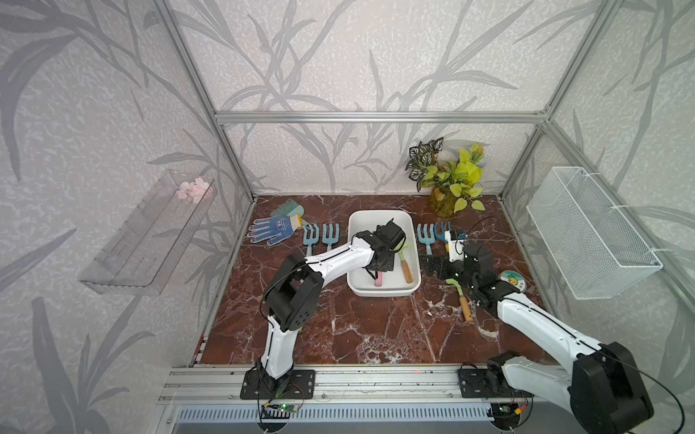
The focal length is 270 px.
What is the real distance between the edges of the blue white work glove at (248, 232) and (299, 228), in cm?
21.1
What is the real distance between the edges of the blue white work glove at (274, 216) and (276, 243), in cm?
12.4
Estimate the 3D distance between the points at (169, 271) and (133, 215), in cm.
17.7
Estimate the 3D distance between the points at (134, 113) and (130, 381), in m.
0.658
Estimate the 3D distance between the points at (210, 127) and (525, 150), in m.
1.209
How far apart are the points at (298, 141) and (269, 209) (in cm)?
33.2
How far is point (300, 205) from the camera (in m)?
1.179
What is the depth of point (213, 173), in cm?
99.4
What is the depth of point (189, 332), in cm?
86.3
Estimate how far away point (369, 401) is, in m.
0.728
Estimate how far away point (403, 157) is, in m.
1.131
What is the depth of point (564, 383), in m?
0.492
